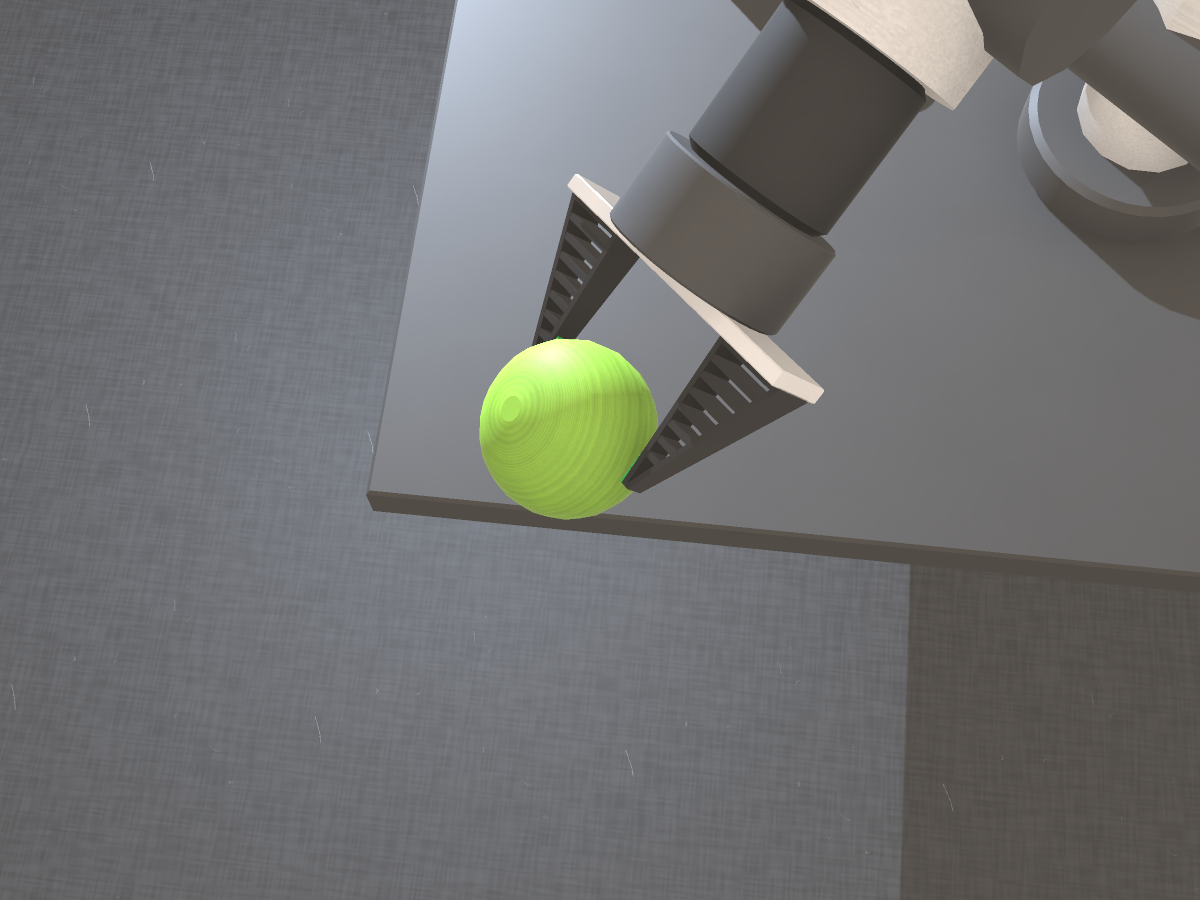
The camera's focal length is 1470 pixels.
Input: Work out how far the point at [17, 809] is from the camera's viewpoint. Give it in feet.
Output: I'd say 5.5 ft.
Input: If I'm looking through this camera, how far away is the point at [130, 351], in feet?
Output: Approximately 6.2 ft.
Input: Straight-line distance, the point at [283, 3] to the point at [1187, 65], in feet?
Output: Estimated: 5.3 ft.
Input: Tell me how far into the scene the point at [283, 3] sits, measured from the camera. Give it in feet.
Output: The camera is 6.9 ft from the point at [283, 3].
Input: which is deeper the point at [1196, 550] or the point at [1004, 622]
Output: The point at [1004, 622] is the farther one.
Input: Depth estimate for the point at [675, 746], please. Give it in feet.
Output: 5.6 ft.
